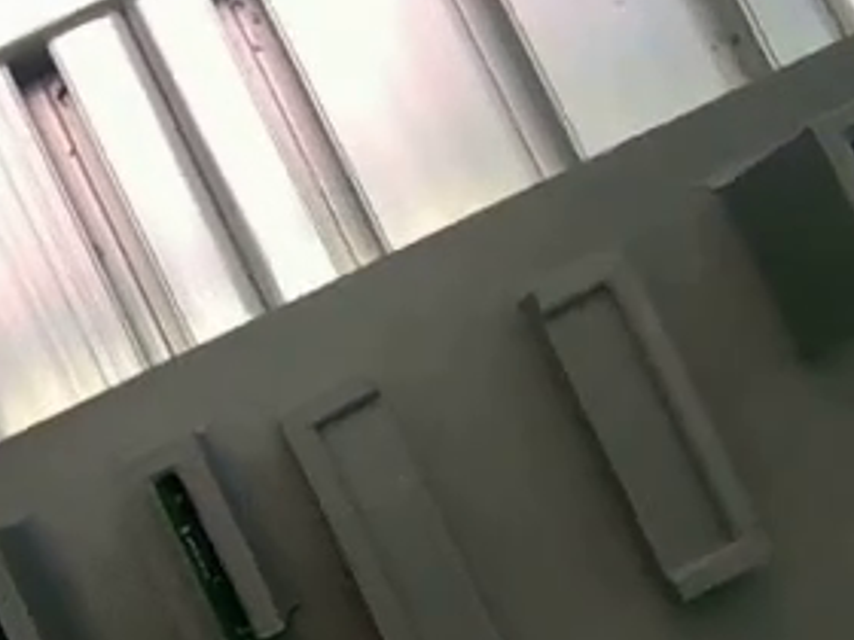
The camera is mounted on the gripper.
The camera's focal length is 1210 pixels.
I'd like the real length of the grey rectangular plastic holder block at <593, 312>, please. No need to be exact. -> 0.06 m.
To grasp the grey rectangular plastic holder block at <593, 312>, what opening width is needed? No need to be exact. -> Maybe 0.02 m.
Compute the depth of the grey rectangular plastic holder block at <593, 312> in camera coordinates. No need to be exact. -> 0.20 m, roughly.
